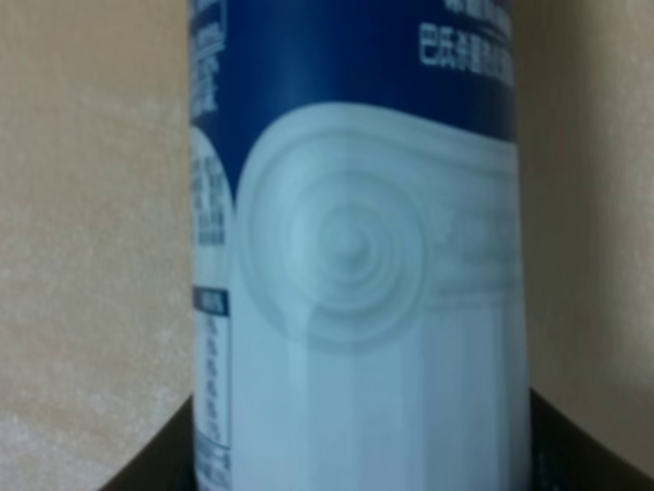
* **the spot at (559, 269) distance from lens:** 5.4 inches
* **sensor-to-spot at (546, 238) distance:** 5.4 inches
* **the spot at (27, 169) depth value:** 5.7 inches
